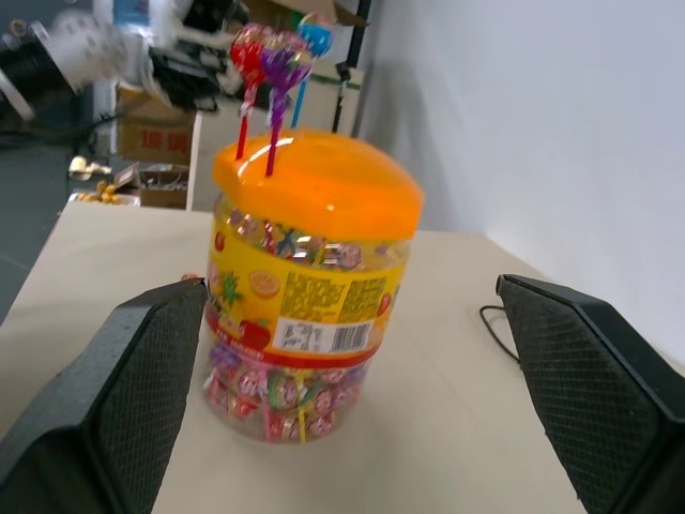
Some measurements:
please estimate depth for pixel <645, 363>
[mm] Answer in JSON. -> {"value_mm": 62}
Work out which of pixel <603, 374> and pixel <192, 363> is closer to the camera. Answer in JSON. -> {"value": "pixel <603, 374>"}
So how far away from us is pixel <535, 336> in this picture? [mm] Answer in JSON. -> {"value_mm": 87}
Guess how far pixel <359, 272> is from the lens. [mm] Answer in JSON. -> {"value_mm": 253}
